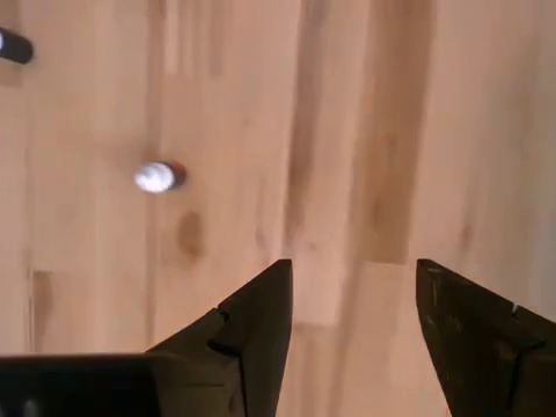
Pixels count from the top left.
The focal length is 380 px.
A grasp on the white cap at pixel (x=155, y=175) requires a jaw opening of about 20 mm.
